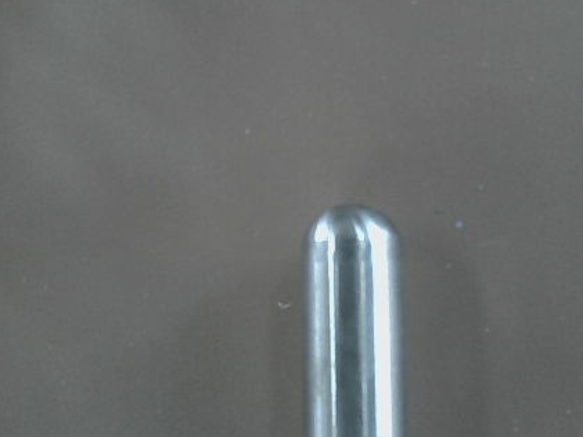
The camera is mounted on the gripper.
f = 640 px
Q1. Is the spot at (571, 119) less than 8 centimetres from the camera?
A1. Nope

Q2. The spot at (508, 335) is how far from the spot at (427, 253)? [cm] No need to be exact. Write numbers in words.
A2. Three centimetres

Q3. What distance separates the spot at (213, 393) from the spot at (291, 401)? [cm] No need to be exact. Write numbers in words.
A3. Two centimetres

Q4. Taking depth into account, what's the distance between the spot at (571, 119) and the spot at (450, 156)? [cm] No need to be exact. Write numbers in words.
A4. Three centimetres

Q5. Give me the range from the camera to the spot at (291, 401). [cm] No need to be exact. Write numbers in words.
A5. Seventeen centimetres

